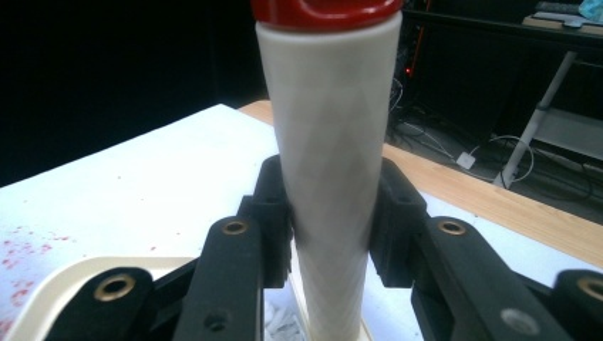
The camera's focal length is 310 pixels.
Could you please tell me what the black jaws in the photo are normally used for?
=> Gripping and holding objects
Give the depth of the point at column 279, row 324 relative to the camera. Use centimetres.
=> 21.4 cm.
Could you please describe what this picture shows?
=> A black robotic gripper holds a tapered, off-white object with a red top above a white surface, with a cream-coloured tray partly in view below.
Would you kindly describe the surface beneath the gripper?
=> It is a white tabletop with a light wood-coloured strip along its far edge and some red specks on the left.
Tell me if the surface at column 152, row 44 is beyond 60 cm from the camera.
=> Yes.
Camera distance of the surface at column 470, row 235 (centimetres)?
=> 6.8 cm.
